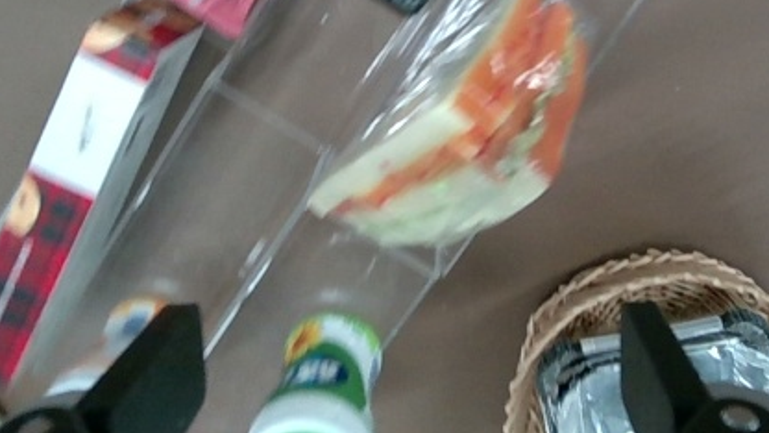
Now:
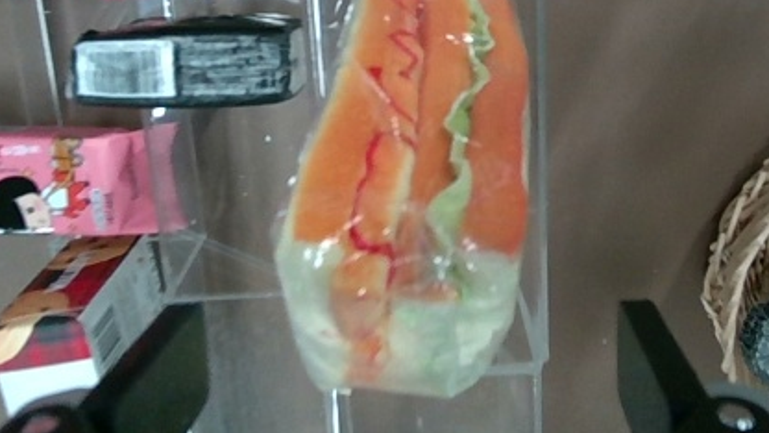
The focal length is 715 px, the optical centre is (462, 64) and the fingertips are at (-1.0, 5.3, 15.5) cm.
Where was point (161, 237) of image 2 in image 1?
[212, 34]
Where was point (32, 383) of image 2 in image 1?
[97, 72]
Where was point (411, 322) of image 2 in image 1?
[440, 190]
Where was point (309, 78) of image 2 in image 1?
[436, 12]
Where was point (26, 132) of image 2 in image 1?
out of view
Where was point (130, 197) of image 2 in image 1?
out of view
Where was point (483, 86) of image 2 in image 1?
[560, 92]
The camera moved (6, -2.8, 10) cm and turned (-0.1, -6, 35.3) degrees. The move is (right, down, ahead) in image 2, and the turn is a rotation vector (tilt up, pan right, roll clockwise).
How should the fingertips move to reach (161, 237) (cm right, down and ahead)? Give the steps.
In image 1: (212, 34)
Lens distortion: small
Without the rotation = (212, 34) rotated by (0.1, 6, -35.3) degrees = (316, 157)
Shift in x = 316 − 161 = 155 px
Pixels from centre = 316 − 462 = -146 px
Depth = (focal length × move right − pixels from centre × move ahead) / shift = (715 × 6 − (-146) × 10) / 155 = (4290 − (-1460)) / 155 = 5750 / 155 = 37.1 cm
Right of the camera ≈ -15.8 cm
Down from the camera ≈ 9.1 cm
Offset = (right, down, depth) − fingertips = (-15.8, 9.1, 37.1) − (-1.0, 5.3, 15.5) = (-14.8, 3.8, 21.6) cm
If I closed now, would that point be between the fingertips? no
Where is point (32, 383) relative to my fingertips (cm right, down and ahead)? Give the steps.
In image 1: (97, 72)
Lens distortion: small
Without the rotation = (97, 72) rotated by (0.1, 6, -35.3) degrees = (250, 249)
Shift in x = 250 − 32 = 218 px
Pixels from centre = 250 − 462 = -212 px
Depth = (focal length × move right − pixels from centre × move ahead) / shift = (715 × 6 − (-212) × 10) / 218 = (4290 − (-2120)) / 218 = 6410 / 218 = 29.4 cm
Right of the camera ≈ -18.0 cm
Down from the camera ≈ 13.3 cm
Offset = (right, down, depth) − fingertips = (-18.0, 13.3, 29.4) − (-1.0, 5.3, 15.5) = (-17.0, 8.0, 13.9) cm
If I closed now, would that point be between the fingertips? no
